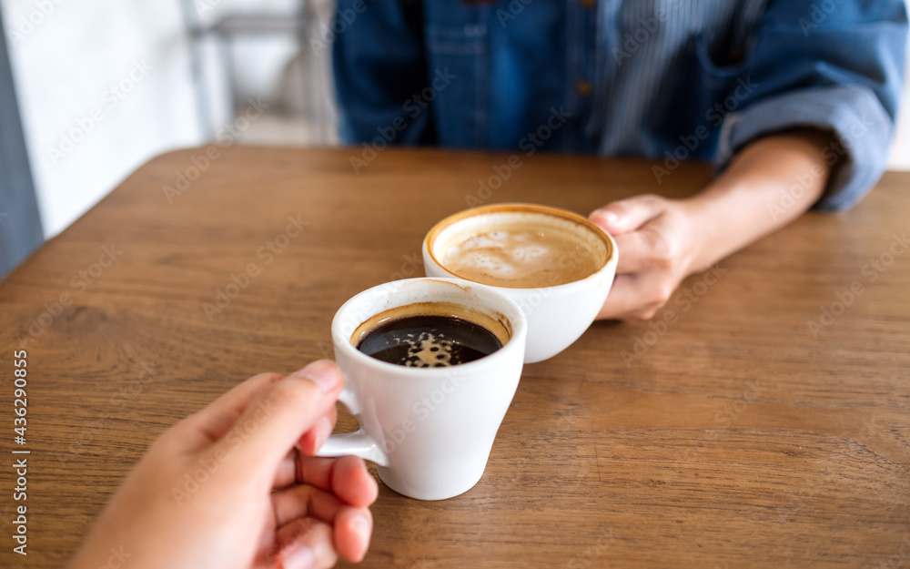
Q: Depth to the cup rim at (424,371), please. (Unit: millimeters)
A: Around 324 millimeters.
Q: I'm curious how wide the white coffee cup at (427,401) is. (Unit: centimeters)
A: Approximately 8.5 centimeters.
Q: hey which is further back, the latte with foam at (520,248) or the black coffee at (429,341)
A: I'd go with the latte with foam.
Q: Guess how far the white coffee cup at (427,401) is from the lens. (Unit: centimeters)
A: Estimated at 33.2 centimeters.
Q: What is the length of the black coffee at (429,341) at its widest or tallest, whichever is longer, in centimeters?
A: Maybe 5.9 centimeters.
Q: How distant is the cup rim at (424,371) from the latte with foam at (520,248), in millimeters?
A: I get 151 millimeters.
